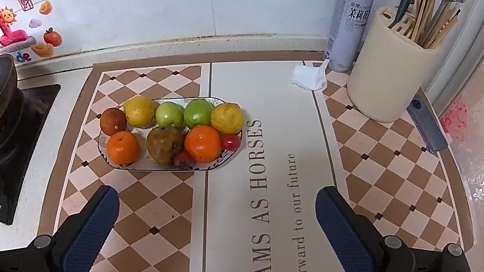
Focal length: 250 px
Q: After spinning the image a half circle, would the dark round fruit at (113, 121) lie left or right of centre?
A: right
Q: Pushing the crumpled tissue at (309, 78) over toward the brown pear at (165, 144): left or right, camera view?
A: left
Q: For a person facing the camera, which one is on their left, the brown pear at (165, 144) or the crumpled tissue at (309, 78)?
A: the crumpled tissue
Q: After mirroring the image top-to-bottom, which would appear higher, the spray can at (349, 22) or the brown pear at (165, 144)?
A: the brown pear
